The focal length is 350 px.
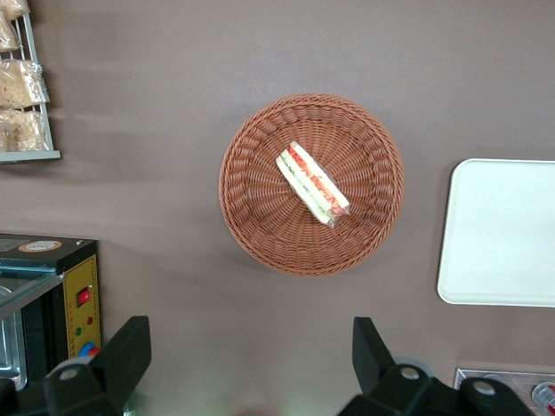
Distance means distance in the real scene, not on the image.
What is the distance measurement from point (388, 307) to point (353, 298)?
68 millimetres

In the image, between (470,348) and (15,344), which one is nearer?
(15,344)

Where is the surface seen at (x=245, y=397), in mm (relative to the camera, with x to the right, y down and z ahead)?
(-65, 384, 689)

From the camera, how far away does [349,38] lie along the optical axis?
0.558m

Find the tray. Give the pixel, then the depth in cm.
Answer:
(504, 234), 60.8 cm

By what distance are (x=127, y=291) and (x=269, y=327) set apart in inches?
11.02

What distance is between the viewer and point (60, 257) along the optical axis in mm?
535

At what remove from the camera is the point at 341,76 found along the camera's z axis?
1.867ft

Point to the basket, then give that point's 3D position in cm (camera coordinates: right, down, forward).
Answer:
[260, 216], at (-3.0, 1.5, 60.6)

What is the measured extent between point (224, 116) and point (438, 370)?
626mm

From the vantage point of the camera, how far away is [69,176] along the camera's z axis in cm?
61.6

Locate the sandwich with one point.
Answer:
(313,184)

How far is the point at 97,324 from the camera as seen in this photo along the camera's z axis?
642mm

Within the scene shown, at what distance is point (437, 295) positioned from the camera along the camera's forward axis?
635 mm

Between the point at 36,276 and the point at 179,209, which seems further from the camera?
the point at 179,209

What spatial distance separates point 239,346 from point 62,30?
0.635 m

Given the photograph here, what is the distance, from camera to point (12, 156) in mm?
542

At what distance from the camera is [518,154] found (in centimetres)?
58.3

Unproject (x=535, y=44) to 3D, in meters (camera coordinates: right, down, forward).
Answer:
(0.414, -0.262, 0.551)

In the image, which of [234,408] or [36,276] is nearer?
[36,276]
